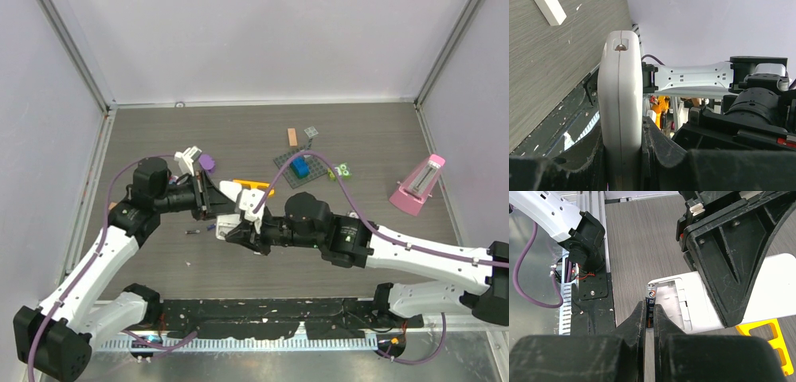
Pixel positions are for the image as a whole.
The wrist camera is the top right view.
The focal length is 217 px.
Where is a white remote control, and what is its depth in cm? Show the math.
Location: (620, 118)
Endpoints: (600, 119), (642, 119)
Size in the image = 642 - 600 = 42 px
Physical size ≈ 1.6 cm
Distance = focal length · physical size / size in the image = 217 · 1.6 / 42 = 8.3 cm
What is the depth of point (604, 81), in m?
0.08
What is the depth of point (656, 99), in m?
1.06
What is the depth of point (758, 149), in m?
0.17
